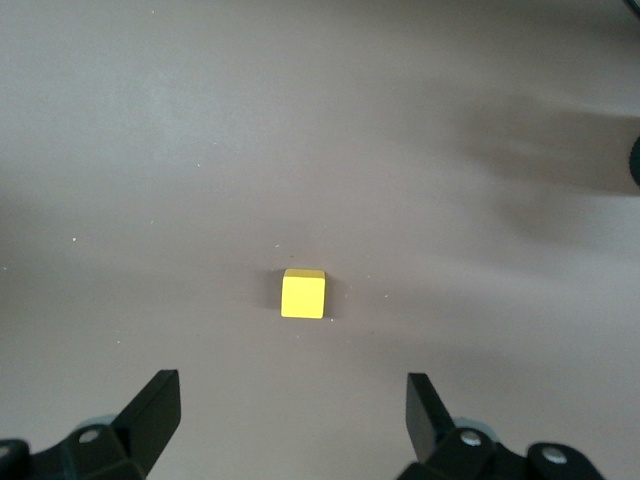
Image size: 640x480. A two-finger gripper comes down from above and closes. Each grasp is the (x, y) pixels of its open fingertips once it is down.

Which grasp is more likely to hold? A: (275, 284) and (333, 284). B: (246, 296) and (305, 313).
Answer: A

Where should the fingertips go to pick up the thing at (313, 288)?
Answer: [[276, 290], [332, 291]]

